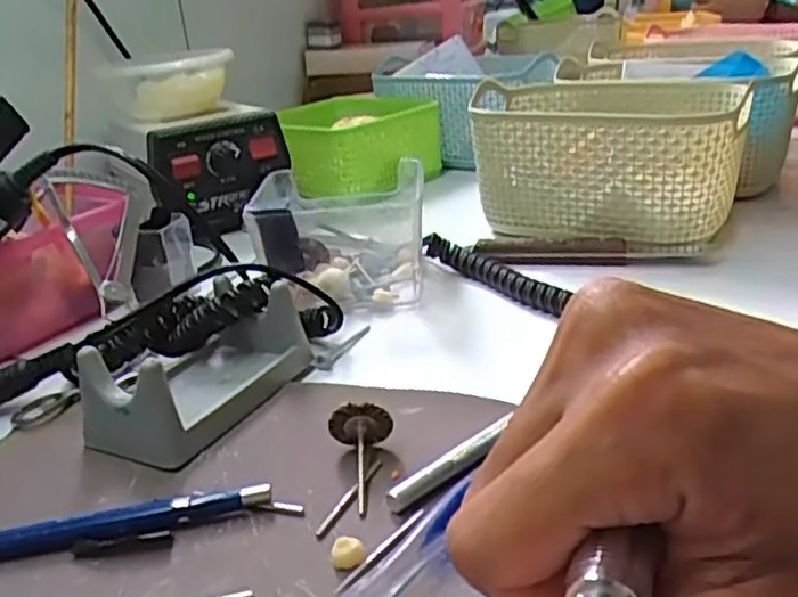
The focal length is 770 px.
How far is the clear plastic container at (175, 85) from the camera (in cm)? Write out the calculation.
Edges: (101, 75), (233, 56)
Physical span across the line of sight ~ 10.4 cm
Apparent span = sqrt((233 - 101)**2 + (75 - 56)**2) = 133 px
Depth = focal length * physical span / apparent span = 770 * 10.4 / 133 = 60.2 cm
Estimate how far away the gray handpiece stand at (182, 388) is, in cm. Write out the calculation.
Edges: (83, 426), (311, 349)
Physical span across the line of sight ~ 10.6 cm
Apparent span = sqrt((311 - 83)**2 + (426 - 349)**2) = 241 px
Depth = focal length * physical span / apparent span = 770 * 10.6 / 241 = 33.9 cm
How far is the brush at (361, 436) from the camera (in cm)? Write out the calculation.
Edges: (390, 415), (358, 514)
Physical span across the line of sight ~ 3.8 cm
Apparent span = sqrt((390 - 358)**2 + (514 - 415)**2) = 104 px
Depth = focal length * physical span / apparent span = 770 * 3.8 / 104 = 28.1 cm
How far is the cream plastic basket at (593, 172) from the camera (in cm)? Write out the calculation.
Edges: (473, 157), (742, 157)
Physical span across the line of sight ~ 17.9 cm
Apparent span = 742 - 473 = 269 px
Depth = focal length * physical span / apparent span = 770 * 17.9 / 269 = 51.2 cm
